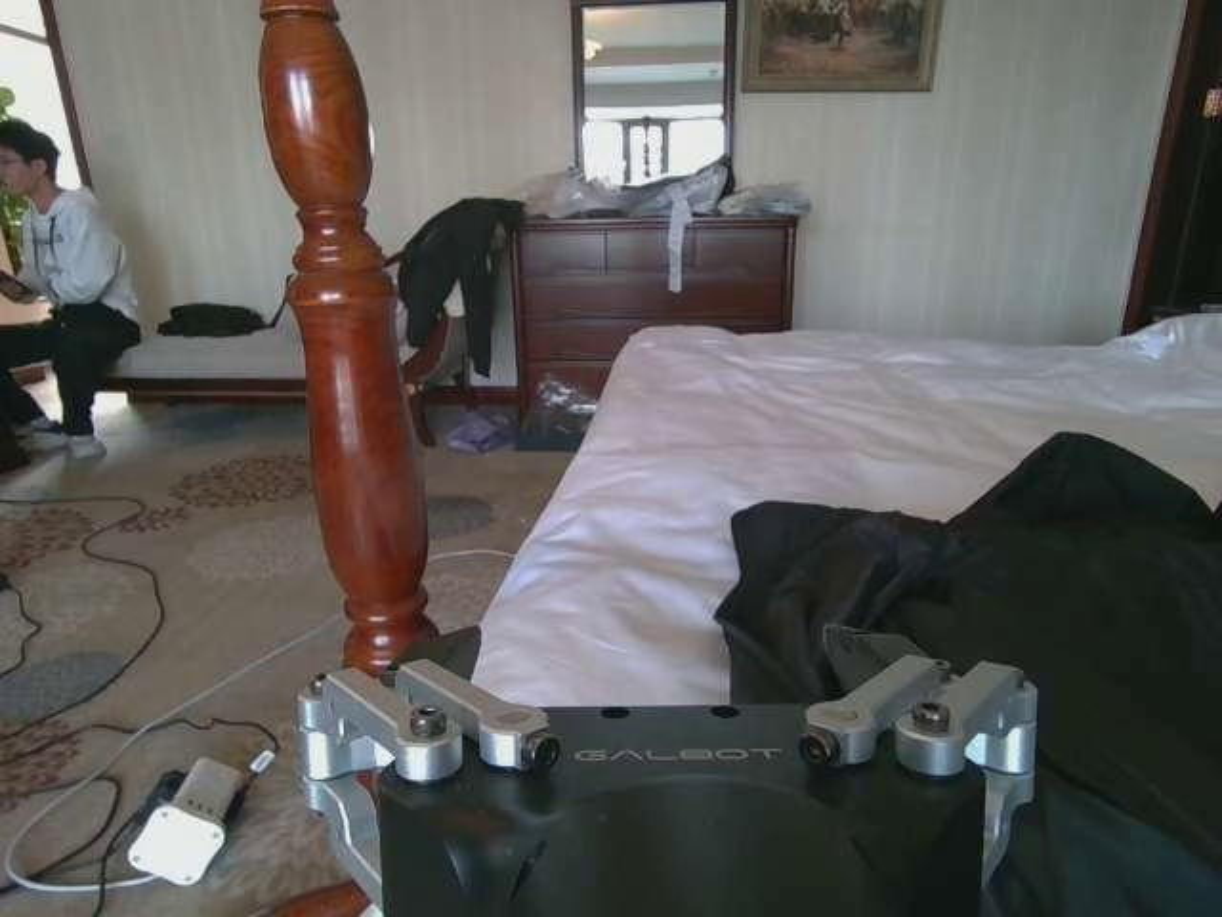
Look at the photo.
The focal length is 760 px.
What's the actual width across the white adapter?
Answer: Probably around 97 millimeters.
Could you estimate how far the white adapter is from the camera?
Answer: 1034 millimeters or so.
